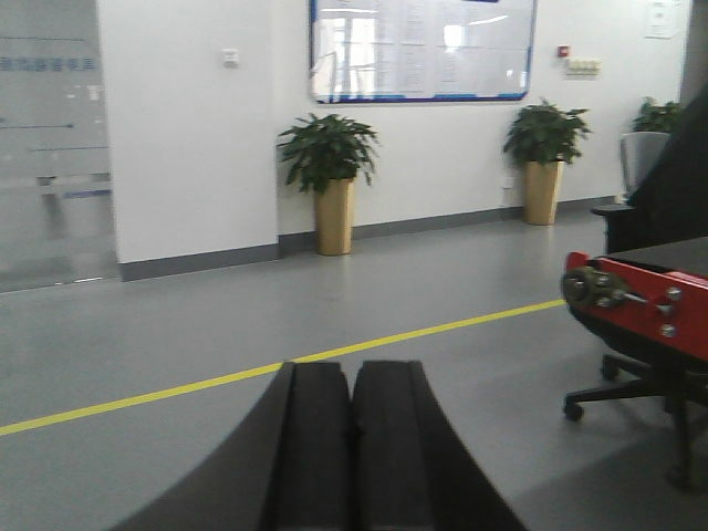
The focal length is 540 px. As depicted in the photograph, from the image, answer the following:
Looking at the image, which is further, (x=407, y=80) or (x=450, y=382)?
(x=407, y=80)

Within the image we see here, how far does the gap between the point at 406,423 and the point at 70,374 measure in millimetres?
2476

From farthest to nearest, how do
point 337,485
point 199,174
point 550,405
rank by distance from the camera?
point 199,174, point 550,405, point 337,485

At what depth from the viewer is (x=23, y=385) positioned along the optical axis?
7.103 ft

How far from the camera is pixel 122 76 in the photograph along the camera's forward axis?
3153mm

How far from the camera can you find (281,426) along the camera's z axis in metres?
0.092

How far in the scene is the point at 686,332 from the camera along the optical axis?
800 millimetres

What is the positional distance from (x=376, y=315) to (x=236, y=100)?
5.612 feet

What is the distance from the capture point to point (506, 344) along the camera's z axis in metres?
2.446

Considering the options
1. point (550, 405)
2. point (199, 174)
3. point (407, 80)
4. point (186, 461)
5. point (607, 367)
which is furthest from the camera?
point (407, 80)

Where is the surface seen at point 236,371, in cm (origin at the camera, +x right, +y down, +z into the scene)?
(-42.6, 53.4, 223.7)

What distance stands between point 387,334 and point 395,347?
142 millimetres

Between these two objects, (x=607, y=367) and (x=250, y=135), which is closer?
(x=607, y=367)

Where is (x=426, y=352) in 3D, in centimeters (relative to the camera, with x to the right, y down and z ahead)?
(37.1, 48.5, 236.9)

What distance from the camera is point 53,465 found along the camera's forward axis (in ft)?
5.475

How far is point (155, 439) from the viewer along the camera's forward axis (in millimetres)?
1785

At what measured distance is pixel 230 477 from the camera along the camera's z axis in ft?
0.264

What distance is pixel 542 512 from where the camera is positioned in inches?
56.38

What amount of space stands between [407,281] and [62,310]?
1.946 m

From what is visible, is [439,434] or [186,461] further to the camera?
[186,461]

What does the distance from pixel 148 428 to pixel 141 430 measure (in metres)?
0.025

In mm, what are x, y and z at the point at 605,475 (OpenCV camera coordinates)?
(757, 671, 1574)

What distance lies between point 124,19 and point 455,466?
346.1cm
